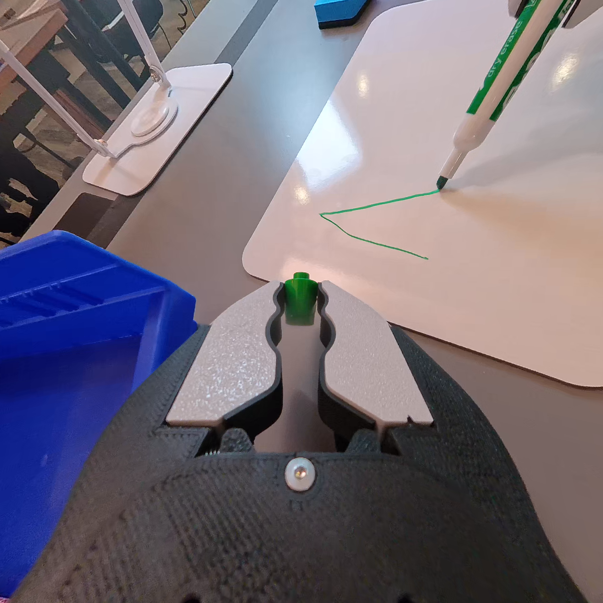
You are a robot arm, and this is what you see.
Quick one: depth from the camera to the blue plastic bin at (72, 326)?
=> 19.7 cm.
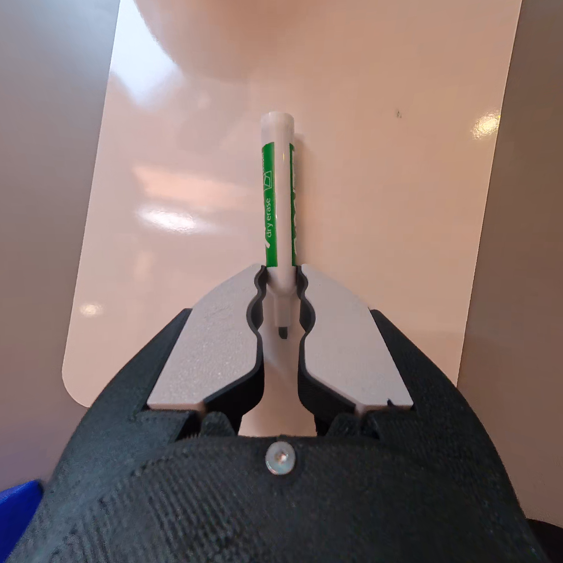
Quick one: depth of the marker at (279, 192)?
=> 13.1 cm.
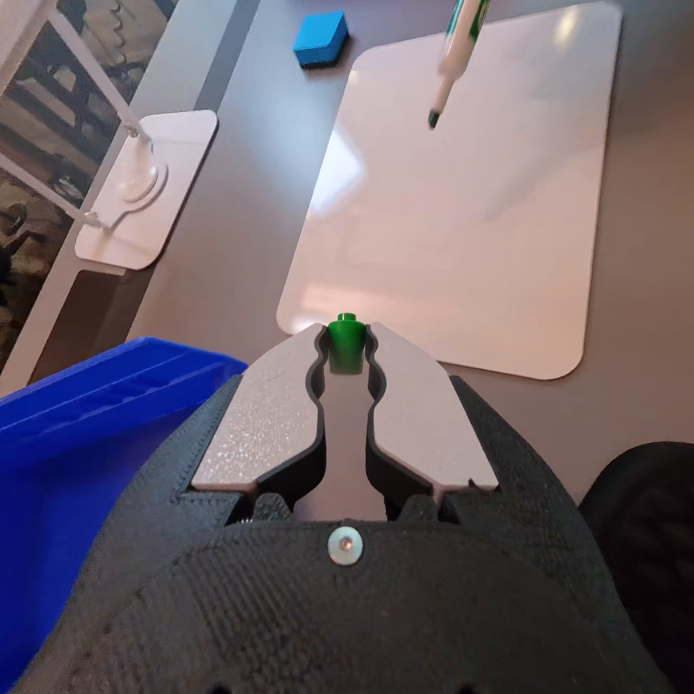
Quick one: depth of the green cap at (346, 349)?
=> 13.1 cm.
